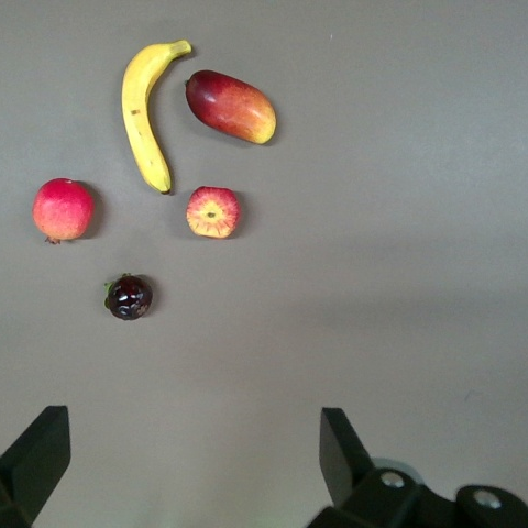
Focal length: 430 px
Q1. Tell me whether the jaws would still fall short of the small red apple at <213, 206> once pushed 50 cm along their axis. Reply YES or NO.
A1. NO

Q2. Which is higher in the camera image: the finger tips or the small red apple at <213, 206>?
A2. the small red apple at <213, 206>

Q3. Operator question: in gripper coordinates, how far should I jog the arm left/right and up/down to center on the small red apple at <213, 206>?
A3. right 0.1 cm / up 10.7 cm

